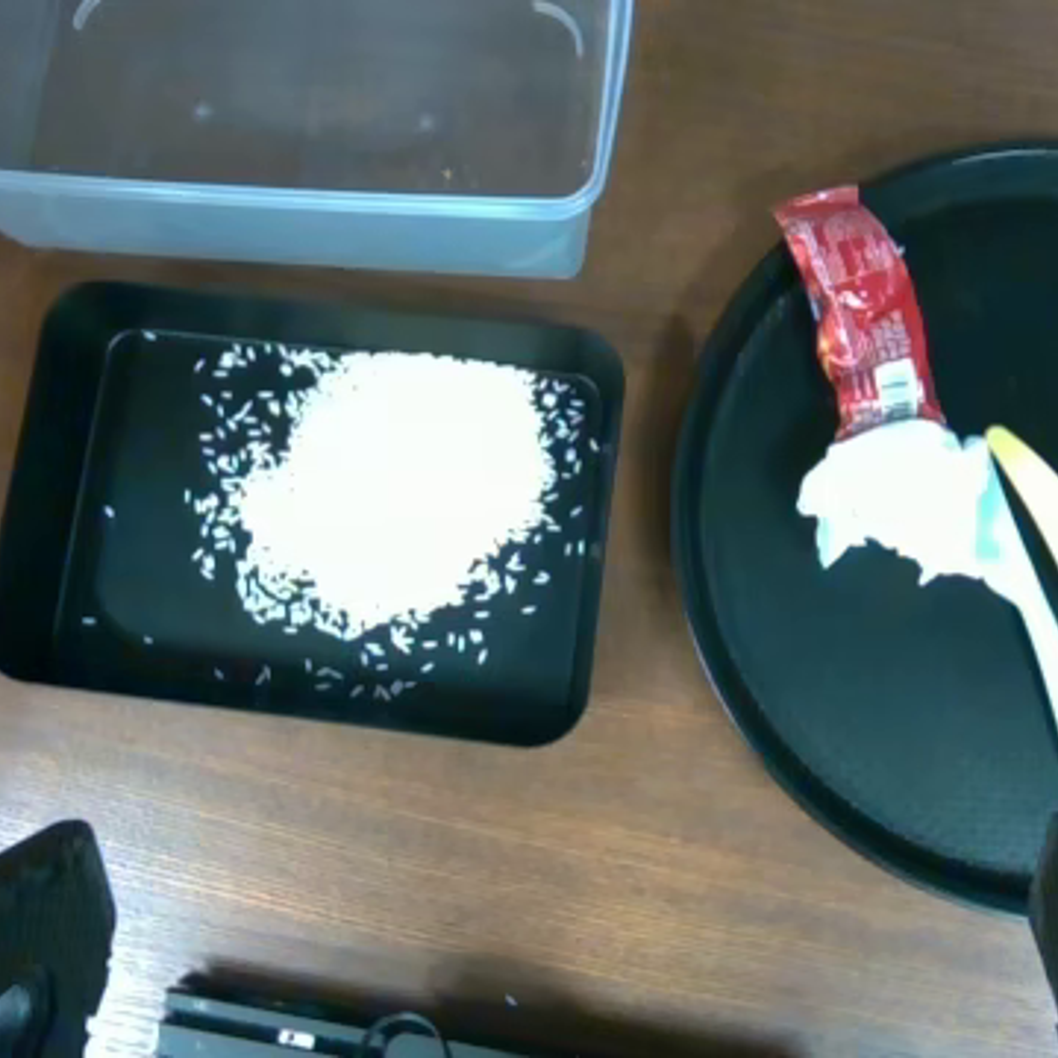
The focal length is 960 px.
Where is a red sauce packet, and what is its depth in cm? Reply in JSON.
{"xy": [874, 342], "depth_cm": 43.6}
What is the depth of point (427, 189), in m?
0.484
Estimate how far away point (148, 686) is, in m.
0.449
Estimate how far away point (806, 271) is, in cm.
44.1
